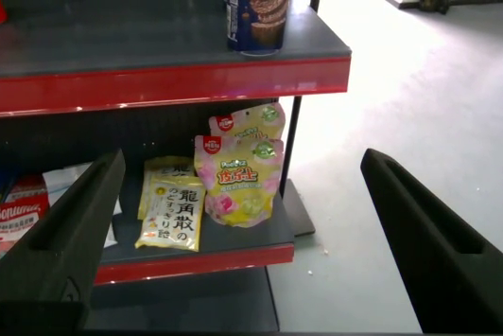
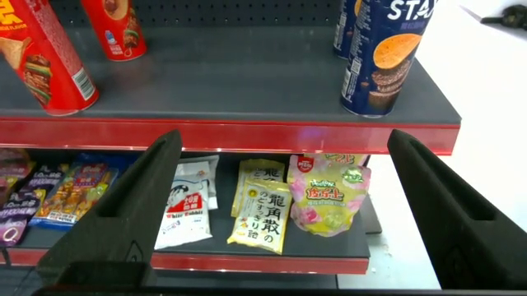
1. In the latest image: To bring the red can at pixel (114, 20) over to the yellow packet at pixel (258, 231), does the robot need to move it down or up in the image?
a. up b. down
b
